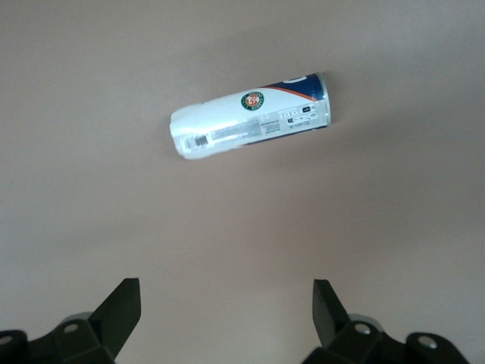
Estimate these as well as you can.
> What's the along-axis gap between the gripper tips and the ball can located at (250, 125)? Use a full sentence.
Ignoring sideways offset, the ball can located at (250, 125) is ahead of the fingertips along the approach axis by 22.8 centimeters.
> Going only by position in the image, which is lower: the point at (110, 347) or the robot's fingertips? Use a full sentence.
In the image, the point at (110, 347) appears lower than the robot's fingertips.
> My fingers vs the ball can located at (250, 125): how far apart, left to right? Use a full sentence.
Centering the tool tip on the ball can located at (250, 125) calls for a sideways translation of 1.7 centimeters right.
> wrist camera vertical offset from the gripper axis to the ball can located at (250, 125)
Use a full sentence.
The end-effector-frame vertical offset from the gripper line to the ball can located at (250, 125) comes out to 12.0 centimeters up.
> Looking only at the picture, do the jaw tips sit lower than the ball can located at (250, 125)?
Yes.
